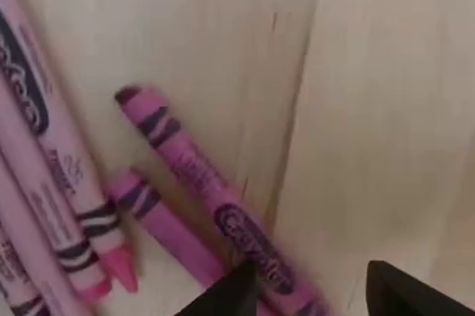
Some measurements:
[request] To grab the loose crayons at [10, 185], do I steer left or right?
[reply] Left.
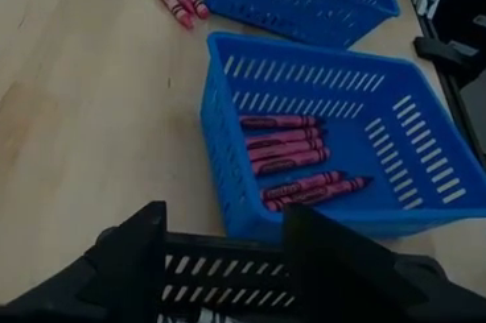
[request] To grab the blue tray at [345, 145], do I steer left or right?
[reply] Right.
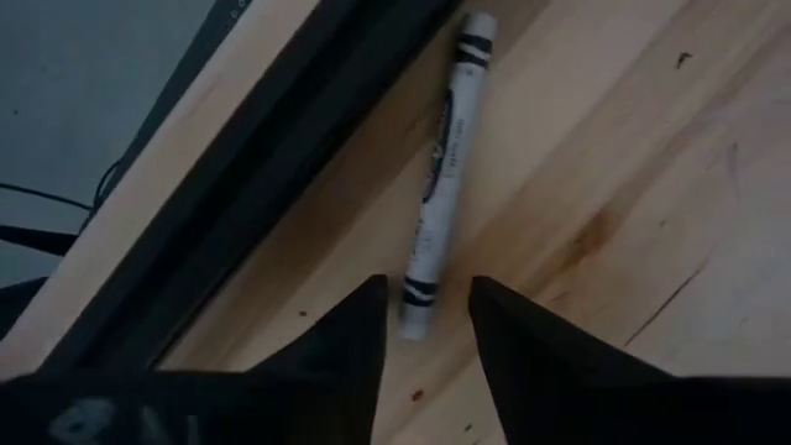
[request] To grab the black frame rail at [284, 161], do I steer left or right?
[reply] Left.
